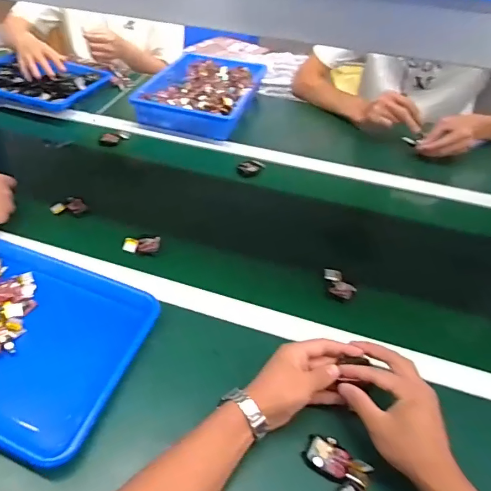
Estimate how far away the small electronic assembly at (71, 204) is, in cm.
77.6
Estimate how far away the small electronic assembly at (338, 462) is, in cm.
46.5
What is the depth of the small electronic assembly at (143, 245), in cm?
70.8
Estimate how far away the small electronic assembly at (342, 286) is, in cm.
65.2
